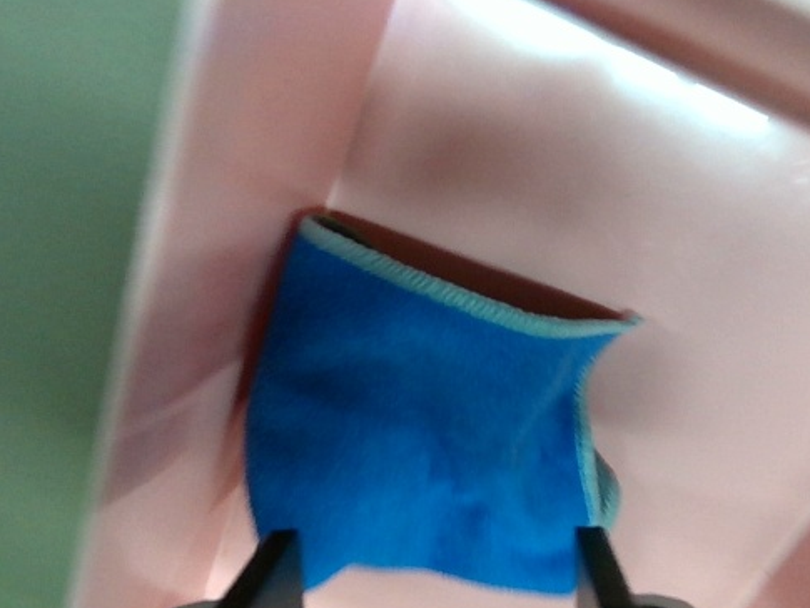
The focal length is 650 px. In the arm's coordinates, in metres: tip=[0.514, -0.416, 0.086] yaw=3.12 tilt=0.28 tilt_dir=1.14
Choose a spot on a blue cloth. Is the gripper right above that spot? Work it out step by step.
Blue cloth: at (420, 438)
Where the gripper would land: (464, 438)
Error right in the picture ≈ -0.015 m
Error up in the picture ≈ -0.001 m
Picture right, in the arm's axes = (cos(yaw), sin(yaw)) = (cos(3.12), sin(3.12)) = (-1.000, 0.022)
Picture up, in the arm's axes = (-sin(yaw), cos(yaw)) = (-0.022, -1.000)
Move = error right × picture right + error up × picture up = -0.015 × (-1.000, 0.022) + (-0.001) × (-0.022, -1.000) = (0.015, 0.001) m
Target = tip + move = (0.514, -0.416) + (0.015, 0.001) = (0.529, -0.415) m
Distance to move = √(0.015² + 0.001²) = 0.015 m
Lined up (within 0.02 m)? 0.015 < 0.02, so yes
